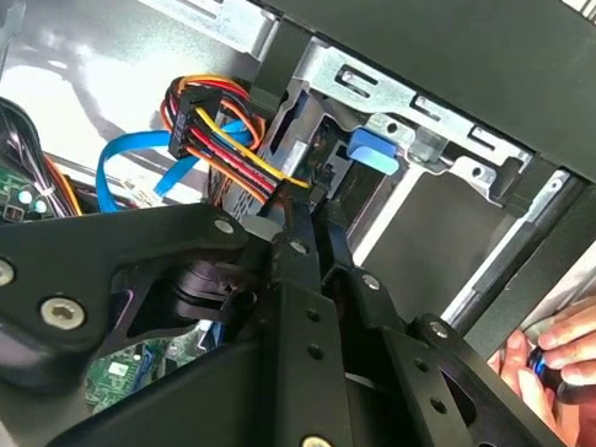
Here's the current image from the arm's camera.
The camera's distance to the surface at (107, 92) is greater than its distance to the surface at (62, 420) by 0.223 meters.
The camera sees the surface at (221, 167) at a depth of 0.164 meters.
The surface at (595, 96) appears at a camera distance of 0.148 meters.
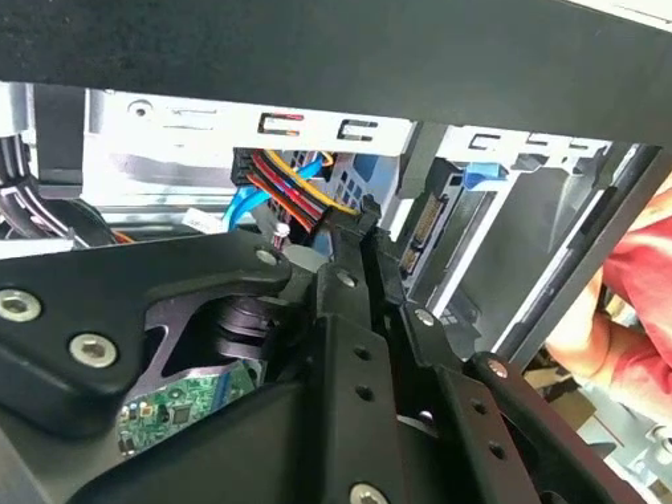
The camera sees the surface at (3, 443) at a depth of 0.066 meters.
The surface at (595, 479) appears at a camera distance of 0.095 meters.
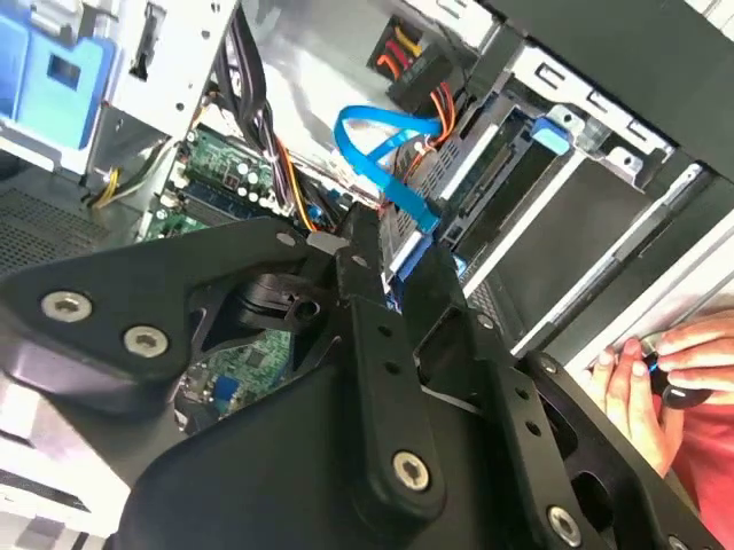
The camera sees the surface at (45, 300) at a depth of 0.066 meters.
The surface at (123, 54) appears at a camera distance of 0.174 meters.
